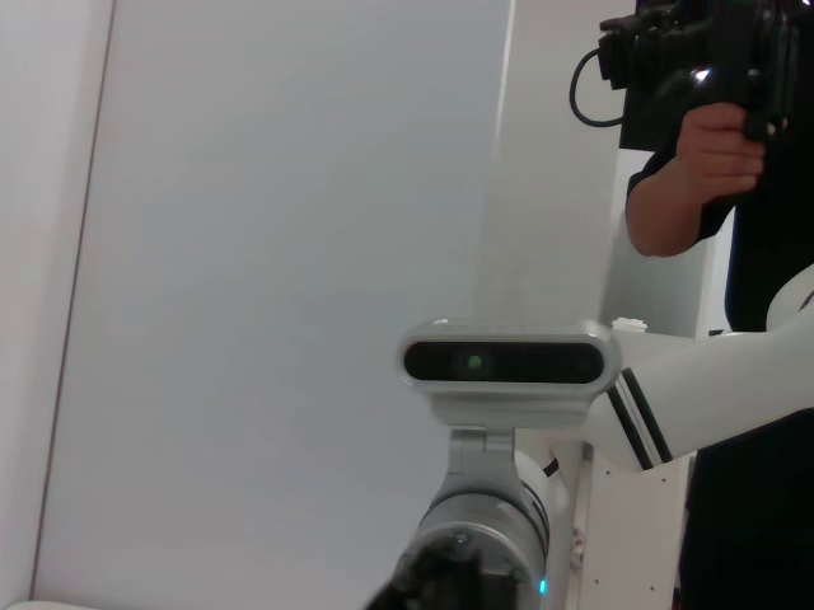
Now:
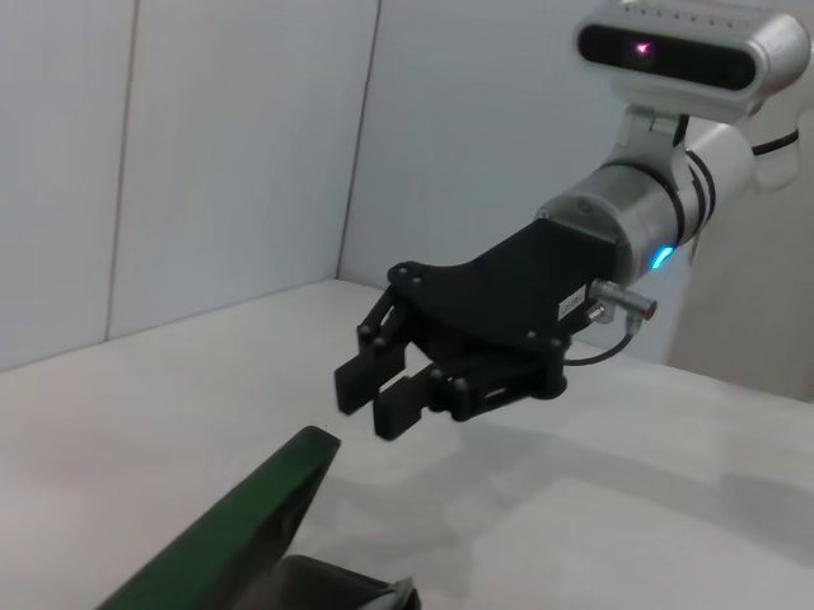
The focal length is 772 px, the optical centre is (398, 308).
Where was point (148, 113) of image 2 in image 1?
out of view
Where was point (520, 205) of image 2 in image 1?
[260, 483]
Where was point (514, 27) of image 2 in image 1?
[237, 292]
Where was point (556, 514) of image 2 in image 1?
out of view
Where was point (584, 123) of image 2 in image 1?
[322, 390]
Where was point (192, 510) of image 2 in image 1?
out of view
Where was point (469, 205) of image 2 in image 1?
[200, 488]
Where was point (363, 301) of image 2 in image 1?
out of view
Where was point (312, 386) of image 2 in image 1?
out of view
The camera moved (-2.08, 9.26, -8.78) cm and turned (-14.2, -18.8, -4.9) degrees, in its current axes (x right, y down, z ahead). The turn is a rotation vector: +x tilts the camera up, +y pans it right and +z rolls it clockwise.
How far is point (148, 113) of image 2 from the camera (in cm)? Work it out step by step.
In image 1: out of view, so can't triangulate
Depth ≈ 58.3 cm
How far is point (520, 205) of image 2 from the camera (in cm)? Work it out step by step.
In image 1: (260, 483)
Lens distortion: small
With the camera's turn undone = (260, 483) rotated by (14.2, 18.8, 4.9) degrees = (511, 286)
Shift in y = 286 - 205 = 81 px
Pixels from centre = 286 - 308 = -22 px
Depth = (focal length × move down - pixels from centre × move ahead) / shift = (772 × 9.26 - (-22) × (-8.78)) / 81 = (7148.72 - 193.16) / 81 = 6955.56 / 81 = 85.9 cm
